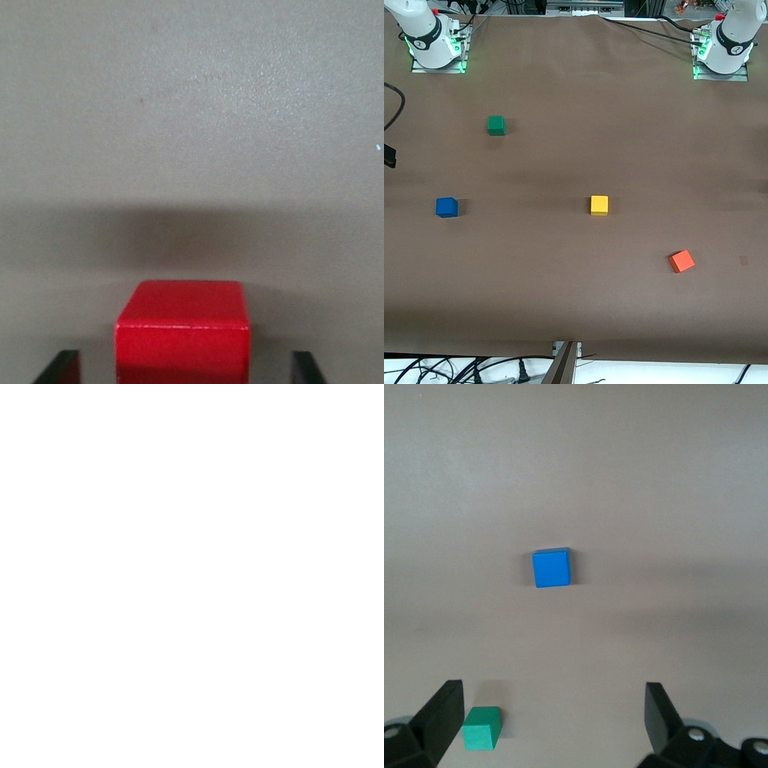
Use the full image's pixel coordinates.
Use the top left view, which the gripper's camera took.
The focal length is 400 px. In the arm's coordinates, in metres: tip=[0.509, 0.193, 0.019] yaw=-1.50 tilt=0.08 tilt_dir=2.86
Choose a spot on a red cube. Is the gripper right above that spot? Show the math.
Red cube: at (182, 343)
Where the gripper would land: (186, 363)
Offset right in the picture ≈ 0.001 m
Offset up in the picture ≈ 0.020 m
Picture right, in the arm's axes = (cos(yaw), sin(yaw)) = (cos(-1.50), sin(-1.50)) = (0.071, -0.997)
Picture up, in the arm's axes = (-sin(yaw), cos(yaw)) = (0.997, 0.071)
Move = offset right · picture right + offset up · picture up = 0.001 · (0.071, -0.997) + 0.020 · (0.997, 0.071) = (0.020, 0.000) m
Goal = tip + move = (0.509, 0.193) + (0.020, 0.000) = (0.529, 0.193) m
Length of the move = √(0.020² + 0.000²) = 0.02000 m
Lined up (within 0.02 m)? 0.02000 ≥ 0.02, so no
